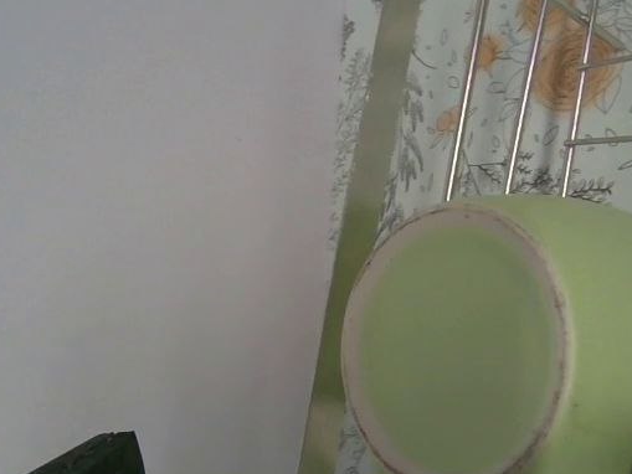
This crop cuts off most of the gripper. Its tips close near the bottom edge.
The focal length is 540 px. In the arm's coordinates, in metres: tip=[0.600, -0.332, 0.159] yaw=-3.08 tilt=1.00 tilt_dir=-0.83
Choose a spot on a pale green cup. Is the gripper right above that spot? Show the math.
Pale green cup: at (550, 333)
Going straight down, the gripper lands at: (423, 457)
Gap right in the picture ≈ 0.028 m
Gap up in the picture ≈ 0.021 m
Picture right, in the arm's axes = (cos(yaw), sin(yaw)) = (cos(-3.08), sin(-3.08)) = (-0.998, -0.062)
Picture up, in the arm's axes = (-sin(yaw), cos(yaw)) = (0.062, -0.998)
Move = gap right × picture right + gap up × picture up = 0.028 × (-0.998, -0.062) + 0.021 × (0.062, -0.998) = (-0.027, -0.023) m
Goal = tip + move = (0.600, -0.332) + (-0.027, -0.023) = (0.573, -0.355) m
Distance to move = √((-0.027)² + (-0.023)²) = 0.035 m
Lined up (within 0.02 m)? 0.035 ≥ 0.02, so no
